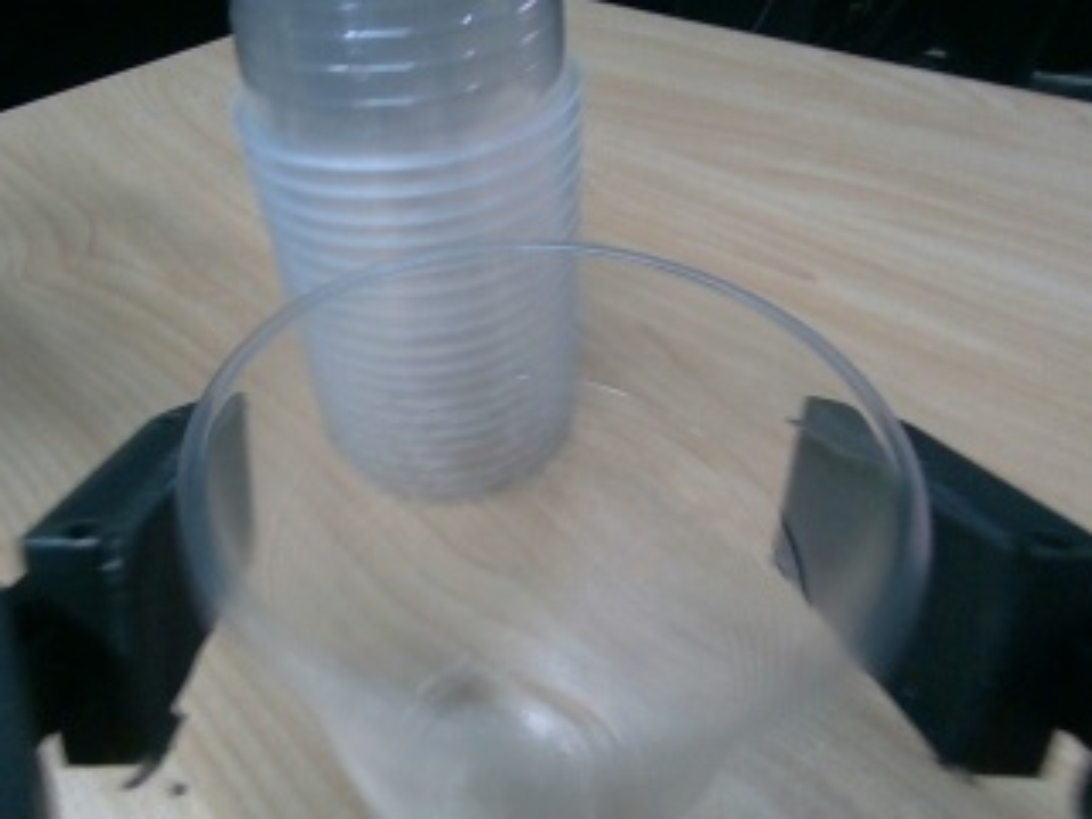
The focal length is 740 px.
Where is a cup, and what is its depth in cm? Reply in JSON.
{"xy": [537, 639], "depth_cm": 15.9}
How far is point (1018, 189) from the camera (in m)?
0.274
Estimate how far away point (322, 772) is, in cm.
13.7
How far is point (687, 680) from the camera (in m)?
0.150
